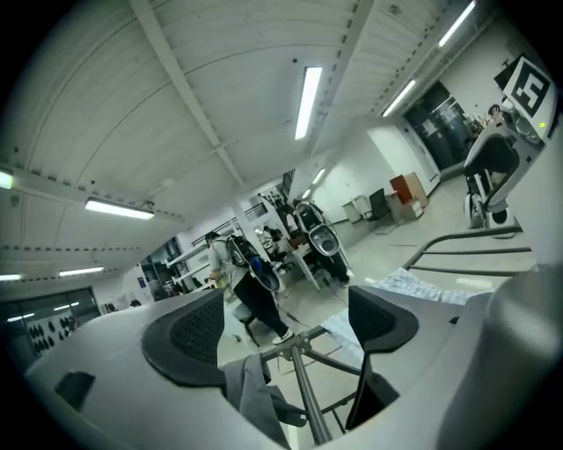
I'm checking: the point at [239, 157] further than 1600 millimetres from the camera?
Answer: yes
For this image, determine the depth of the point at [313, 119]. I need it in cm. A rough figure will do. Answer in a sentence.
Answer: From the lens, the point at [313, 119] is about 222 centimetres away.
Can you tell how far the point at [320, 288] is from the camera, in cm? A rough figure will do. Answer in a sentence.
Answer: The point at [320, 288] sits 223 centimetres from the camera.
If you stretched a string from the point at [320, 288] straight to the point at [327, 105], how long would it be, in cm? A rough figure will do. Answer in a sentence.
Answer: distance from the point at [320, 288] to the point at [327, 105] is roughly 329 centimetres
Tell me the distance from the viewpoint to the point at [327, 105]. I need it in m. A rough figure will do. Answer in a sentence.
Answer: The point at [327, 105] is at a depth of 1.79 metres.
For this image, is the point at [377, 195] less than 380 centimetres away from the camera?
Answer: yes
